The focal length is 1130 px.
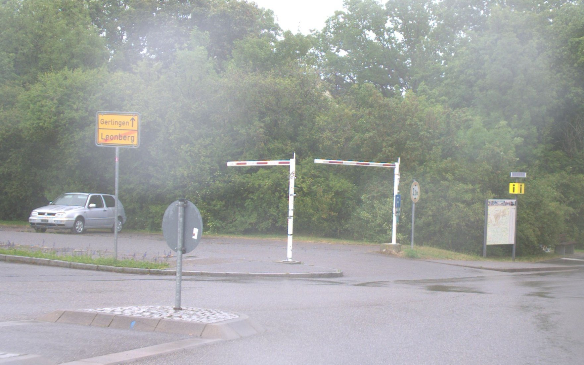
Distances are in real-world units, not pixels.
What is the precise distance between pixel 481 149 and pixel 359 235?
9.20 meters

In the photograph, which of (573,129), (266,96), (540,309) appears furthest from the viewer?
(573,129)

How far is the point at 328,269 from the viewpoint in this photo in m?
23.6

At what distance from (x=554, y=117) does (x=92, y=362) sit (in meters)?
51.8

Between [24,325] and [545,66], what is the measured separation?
162 feet

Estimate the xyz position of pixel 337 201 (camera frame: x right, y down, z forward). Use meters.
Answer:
(1.60, 0.67, 40.00)

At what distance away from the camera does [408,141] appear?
4169cm

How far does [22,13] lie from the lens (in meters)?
56.0

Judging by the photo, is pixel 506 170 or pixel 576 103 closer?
pixel 506 170

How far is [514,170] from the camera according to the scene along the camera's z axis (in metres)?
41.2

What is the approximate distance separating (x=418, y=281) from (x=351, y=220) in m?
18.4

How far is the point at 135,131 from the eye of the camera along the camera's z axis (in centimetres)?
2207

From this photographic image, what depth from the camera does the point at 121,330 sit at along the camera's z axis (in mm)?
10699

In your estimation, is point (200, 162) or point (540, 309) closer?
point (540, 309)

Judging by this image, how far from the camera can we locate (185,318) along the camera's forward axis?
11.6 m

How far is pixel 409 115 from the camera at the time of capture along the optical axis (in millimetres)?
42622

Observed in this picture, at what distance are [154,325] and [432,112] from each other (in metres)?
32.6

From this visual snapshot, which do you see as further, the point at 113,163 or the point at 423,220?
the point at 113,163

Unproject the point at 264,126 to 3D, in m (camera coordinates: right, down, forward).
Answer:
(-1.00, -2.03, 41.40)

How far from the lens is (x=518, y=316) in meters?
15.9

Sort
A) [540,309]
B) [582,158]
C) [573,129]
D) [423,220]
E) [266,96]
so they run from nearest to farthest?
[540,309], [423,220], [266,96], [582,158], [573,129]

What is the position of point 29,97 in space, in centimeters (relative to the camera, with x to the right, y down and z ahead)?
(-1099, -355, 4737)

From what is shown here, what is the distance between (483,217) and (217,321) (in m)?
29.8
